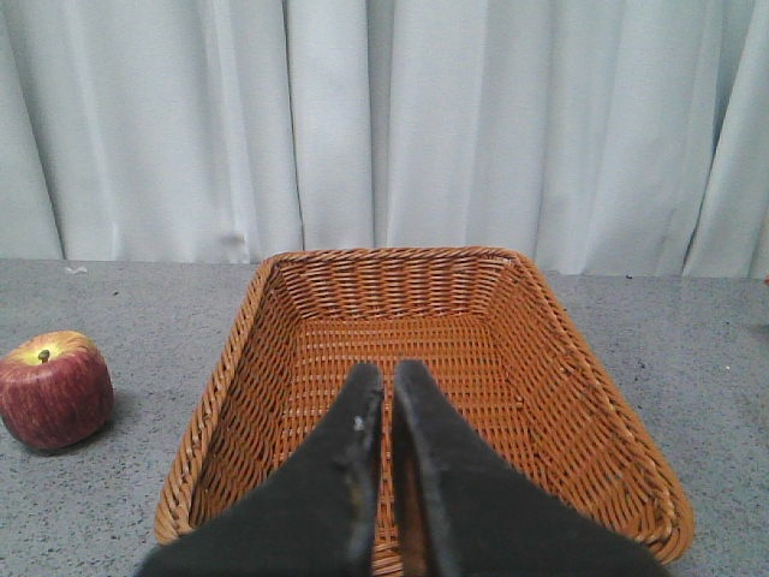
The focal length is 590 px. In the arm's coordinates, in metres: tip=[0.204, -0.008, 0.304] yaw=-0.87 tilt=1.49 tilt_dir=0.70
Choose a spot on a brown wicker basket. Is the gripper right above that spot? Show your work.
Brown wicker basket: pixel (476, 313)
Spot straight below the gripper: below the image
Offset right in the image ≈ 0.097 m
Offset up in the image ≈ 0.380 m
Image right, in the arm's axes = (cos(yaw), sin(yaw)) = (cos(-0.87), sin(-0.87)) = (0.645, -0.764)
Image up, in the arm's axes = (-sin(yaw), cos(yaw)) = (0.764, 0.645)
Move = offset right · image right + offset up · image up = 0.097 · (0.645, -0.764) + 0.380 · (0.764, 0.645) = (0.353, 0.171) m
Goal = tip + move = (0.204, -0.008) + (0.353, 0.171) = (0.557, 0.163) m
Length of the move = √(0.353² + 0.171²) = 0.392 m
Lined up (within 0.02 m)? 0.392 ≥ 0.02, so no
